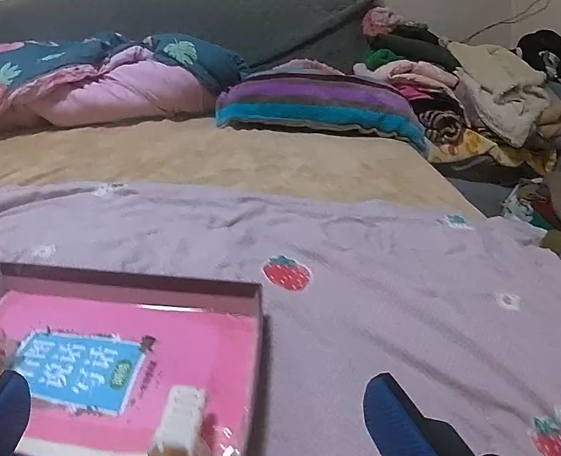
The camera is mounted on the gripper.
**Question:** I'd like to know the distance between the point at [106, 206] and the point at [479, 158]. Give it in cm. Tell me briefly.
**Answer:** The vector from the point at [106, 206] to the point at [479, 158] has a length of 144cm.

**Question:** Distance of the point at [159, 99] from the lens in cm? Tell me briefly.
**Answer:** In this image, the depth of the point at [159, 99] is roughly 125cm.

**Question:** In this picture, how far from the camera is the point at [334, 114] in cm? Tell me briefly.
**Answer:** From where the picture was taken, the point at [334, 114] is about 117cm away.

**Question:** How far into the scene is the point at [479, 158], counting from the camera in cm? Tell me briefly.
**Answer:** The depth of the point at [479, 158] is 153cm.

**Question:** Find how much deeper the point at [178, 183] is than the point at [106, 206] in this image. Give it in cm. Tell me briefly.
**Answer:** Along the optical axis, the point at [178, 183] is offset behind the point at [106, 206] by 15cm.

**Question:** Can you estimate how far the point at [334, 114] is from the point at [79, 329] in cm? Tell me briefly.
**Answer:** The Euclidean distance from the point at [79, 329] to the point at [334, 114] measures 97cm.

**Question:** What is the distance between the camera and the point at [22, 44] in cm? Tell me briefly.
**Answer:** Seen from the camera, the point at [22, 44] lies at a depth of 121cm.

